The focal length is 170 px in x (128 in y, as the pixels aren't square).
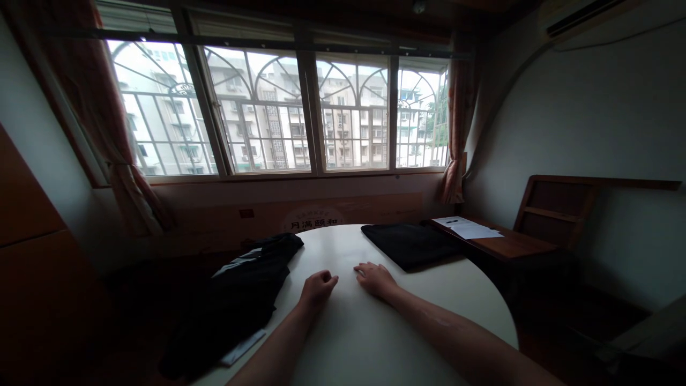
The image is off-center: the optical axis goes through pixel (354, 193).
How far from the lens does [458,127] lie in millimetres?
1608

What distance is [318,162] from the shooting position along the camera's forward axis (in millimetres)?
1542

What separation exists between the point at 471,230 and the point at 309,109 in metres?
1.811

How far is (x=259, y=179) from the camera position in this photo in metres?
1.524

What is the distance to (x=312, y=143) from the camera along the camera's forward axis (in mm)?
1468

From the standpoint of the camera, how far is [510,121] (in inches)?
52.96

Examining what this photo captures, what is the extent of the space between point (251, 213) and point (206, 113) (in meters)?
1.050

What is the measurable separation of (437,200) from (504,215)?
2.015 ft

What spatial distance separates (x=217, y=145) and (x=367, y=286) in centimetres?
158.1

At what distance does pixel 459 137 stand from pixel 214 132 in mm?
2074

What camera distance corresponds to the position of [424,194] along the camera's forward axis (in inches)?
79.69

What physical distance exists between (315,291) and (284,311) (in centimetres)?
10.1

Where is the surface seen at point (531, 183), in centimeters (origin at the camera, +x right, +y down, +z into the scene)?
(133.8, -10.3, 129.8)

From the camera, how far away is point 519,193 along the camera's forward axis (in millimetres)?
1356

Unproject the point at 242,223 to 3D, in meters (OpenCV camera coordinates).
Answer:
(-0.987, 0.341, 1.498)

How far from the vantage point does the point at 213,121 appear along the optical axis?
123.8 cm

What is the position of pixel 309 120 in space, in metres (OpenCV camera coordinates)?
(-0.382, -0.806, 1.414)

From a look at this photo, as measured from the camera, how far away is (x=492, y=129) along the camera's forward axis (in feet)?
4.961
